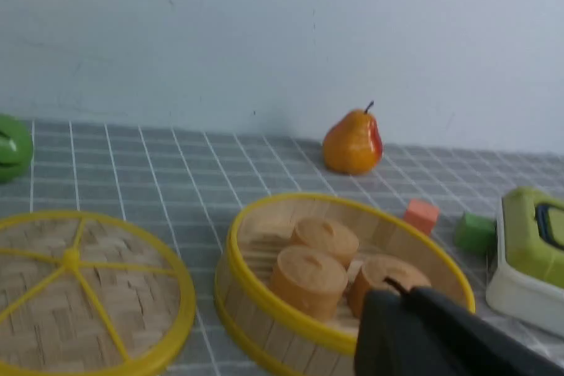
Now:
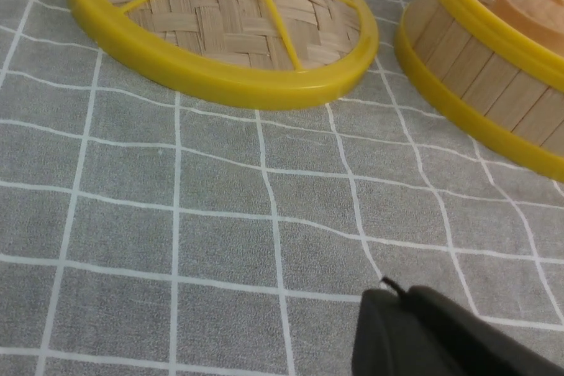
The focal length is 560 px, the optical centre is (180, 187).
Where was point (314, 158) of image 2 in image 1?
out of view
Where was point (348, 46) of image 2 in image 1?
[169, 321]
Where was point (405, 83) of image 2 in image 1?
[222, 336]
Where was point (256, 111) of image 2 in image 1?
out of view
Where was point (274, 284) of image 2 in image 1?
out of view
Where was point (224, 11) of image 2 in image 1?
[60, 321]
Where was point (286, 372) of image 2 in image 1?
out of view
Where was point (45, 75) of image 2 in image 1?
out of view
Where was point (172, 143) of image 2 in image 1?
out of view
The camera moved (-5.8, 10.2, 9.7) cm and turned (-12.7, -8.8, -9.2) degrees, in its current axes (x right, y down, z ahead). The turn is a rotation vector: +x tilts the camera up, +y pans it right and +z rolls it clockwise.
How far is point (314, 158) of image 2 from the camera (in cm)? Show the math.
In image 1: out of view, so can't triangulate
Depth by eye ≈ 31.1 cm
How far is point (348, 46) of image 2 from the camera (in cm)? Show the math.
In image 1: (169, 321)
Lens distortion: small
Without the rotation = (169, 321) rotated by (12.7, 8.8, 9.2) degrees = (243, 199)
Shift in y = 199 − 46 = 153 px
Pixels from centre = 199 − 187 = 12 px
Depth = (focal length × move down − pixels from centre × move ahead) / shift = (560 × 10.2 − 12 × 9.7) / 153 = (5712 − 116.4) / 153 = 5595.6 / 153 = 36.6 cm
